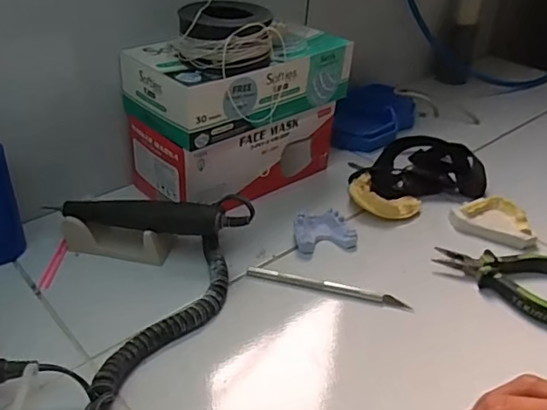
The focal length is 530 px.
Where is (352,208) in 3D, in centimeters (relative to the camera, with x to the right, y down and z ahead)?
(8.1, 0.4, 54.6)

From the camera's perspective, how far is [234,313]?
82.3 centimetres

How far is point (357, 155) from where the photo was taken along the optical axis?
0.64 m

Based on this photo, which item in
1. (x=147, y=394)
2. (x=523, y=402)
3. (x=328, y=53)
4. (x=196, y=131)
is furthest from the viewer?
(x=147, y=394)

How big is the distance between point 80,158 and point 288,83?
24.4 centimetres

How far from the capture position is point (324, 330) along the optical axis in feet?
2.71

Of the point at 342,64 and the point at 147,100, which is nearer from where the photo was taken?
the point at 147,100

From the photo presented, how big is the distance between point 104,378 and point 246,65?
27.4 cm

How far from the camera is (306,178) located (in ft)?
1.99

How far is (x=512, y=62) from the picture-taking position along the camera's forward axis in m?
0.91

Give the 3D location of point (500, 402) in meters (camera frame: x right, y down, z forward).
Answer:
(0.110, 0.096, 0.263)

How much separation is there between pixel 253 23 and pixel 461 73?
0.52m

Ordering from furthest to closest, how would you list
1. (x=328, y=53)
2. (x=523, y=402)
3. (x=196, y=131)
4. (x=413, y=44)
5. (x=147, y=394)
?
(x=413, y=44), (x=147, y=394), (x=328, y=53), (x=196, y=131), (x=523, y=402)

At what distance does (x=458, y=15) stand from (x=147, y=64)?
53.4cm

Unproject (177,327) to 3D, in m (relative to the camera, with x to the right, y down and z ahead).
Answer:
(-0.072, 0.092, 0.390)

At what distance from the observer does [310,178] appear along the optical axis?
23.82 inches

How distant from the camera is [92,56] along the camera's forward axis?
0.57 meters

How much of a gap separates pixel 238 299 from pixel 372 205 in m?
0.36

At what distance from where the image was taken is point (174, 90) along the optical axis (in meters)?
0.44

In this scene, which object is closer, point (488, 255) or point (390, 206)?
point (488, 255)

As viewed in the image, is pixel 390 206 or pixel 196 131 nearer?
pixel 196 131

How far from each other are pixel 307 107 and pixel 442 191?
0.18 m

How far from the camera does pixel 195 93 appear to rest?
1.410 ft
